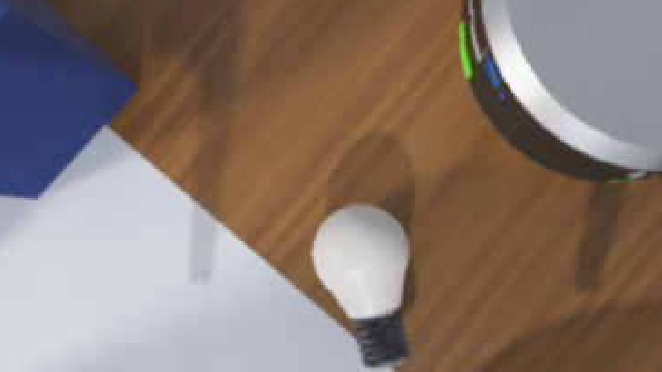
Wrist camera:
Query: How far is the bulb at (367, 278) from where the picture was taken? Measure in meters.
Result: 0.117 meters
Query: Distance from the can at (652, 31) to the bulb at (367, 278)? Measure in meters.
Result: 0.085 meters
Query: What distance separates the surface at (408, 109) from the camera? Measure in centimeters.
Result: 14.4 centimeters
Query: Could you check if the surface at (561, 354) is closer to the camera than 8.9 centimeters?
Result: no
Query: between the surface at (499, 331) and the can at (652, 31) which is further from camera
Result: the surface at (499, 331)
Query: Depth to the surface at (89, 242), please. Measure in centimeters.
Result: 14.9 centimeters
